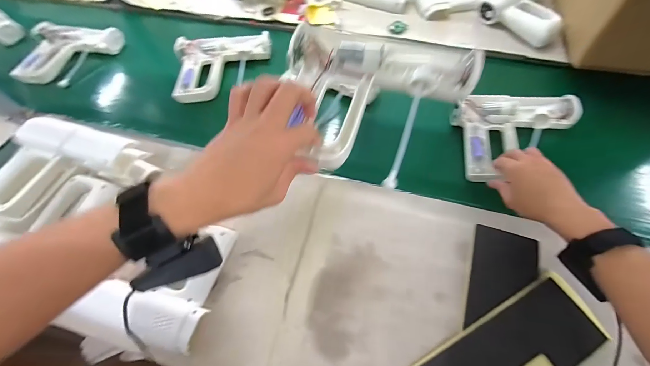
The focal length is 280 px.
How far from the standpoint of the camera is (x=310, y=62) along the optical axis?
35.3cm

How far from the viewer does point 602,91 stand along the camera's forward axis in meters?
0.660

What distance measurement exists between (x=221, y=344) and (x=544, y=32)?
0.860 m

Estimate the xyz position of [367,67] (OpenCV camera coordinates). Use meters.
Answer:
(0.051, -0.137, 0.335)

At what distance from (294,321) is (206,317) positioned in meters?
0.130

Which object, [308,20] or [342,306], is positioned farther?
[308,20]

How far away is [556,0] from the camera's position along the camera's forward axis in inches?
26.91

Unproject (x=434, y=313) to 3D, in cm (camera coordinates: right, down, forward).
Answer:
(15.4, 18.4, 39.8)

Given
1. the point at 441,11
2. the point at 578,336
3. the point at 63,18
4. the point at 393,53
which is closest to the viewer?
the point at 393,53

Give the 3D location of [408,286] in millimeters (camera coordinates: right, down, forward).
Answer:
(121, 150, 409)

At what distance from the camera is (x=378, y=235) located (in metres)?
0.447

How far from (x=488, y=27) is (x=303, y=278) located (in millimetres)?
721

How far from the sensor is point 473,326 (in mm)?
382

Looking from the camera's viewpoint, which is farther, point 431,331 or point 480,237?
point 480,237

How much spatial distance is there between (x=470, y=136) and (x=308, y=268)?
37.7 centimetres

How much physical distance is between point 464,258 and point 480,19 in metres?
0.610

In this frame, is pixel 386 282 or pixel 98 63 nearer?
pixel 386 282

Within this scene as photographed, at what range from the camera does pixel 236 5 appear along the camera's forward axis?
31.61 inches

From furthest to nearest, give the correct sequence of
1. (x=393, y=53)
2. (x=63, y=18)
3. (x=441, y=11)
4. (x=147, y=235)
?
1. (x=63, y=18)
2. (x=441, y=11)
3. (x=393, y=53)
4. (x=147, y=235)

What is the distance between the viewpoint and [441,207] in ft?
1.521

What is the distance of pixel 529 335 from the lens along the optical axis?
1.191 feet

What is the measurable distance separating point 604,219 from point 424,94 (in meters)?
0.258

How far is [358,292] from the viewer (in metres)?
0.423
